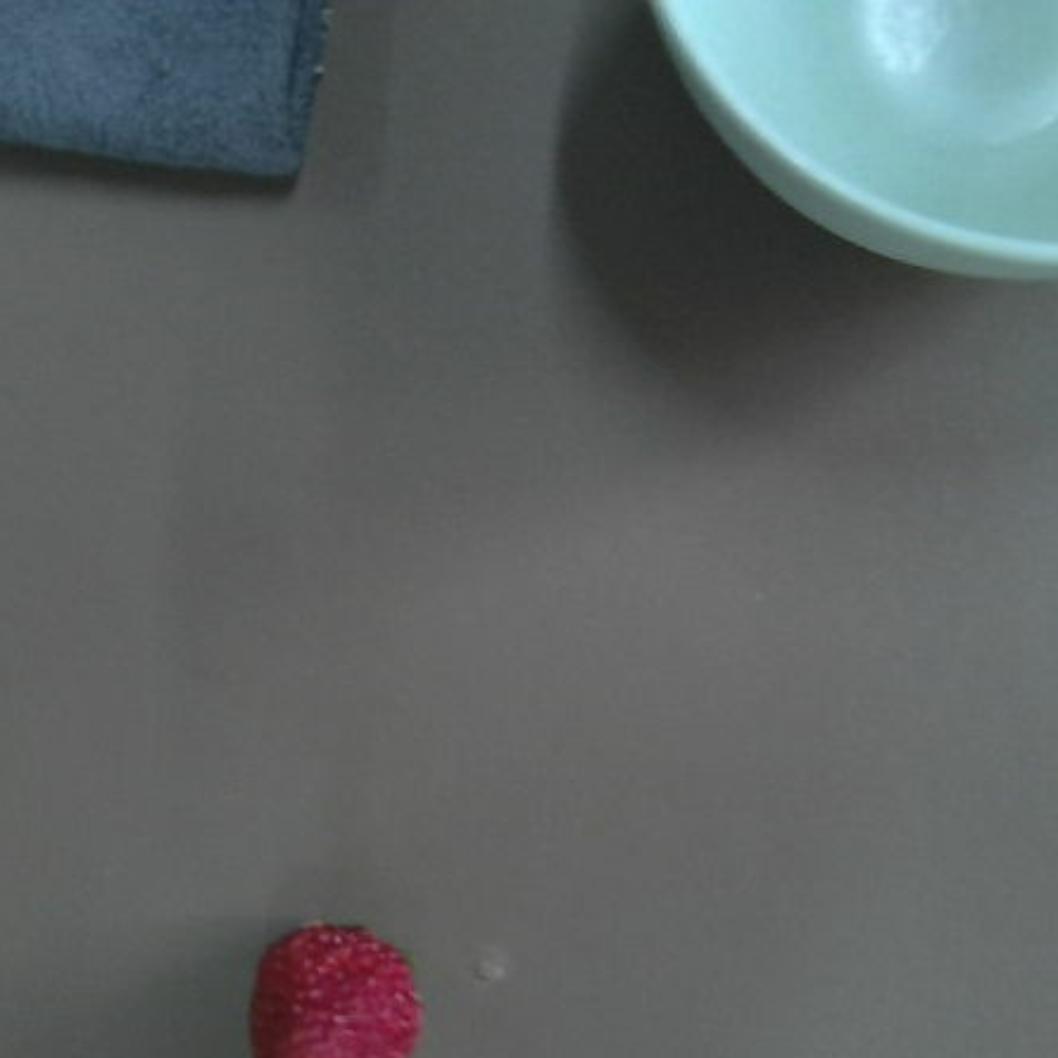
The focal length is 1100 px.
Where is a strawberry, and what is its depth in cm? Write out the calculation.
Pixel: (336, 1016)
Edges: (250, 1015), (422, 1015)
Apparent size = 422 - 250 = 172 px
True size ≈ 3.2 cm
Depth = focal length * true size / apparent size = 1100 * 3.2 / 172 = 20.5 cm
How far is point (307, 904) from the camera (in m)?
0.217
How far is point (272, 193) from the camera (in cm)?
22.2
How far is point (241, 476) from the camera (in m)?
0.221
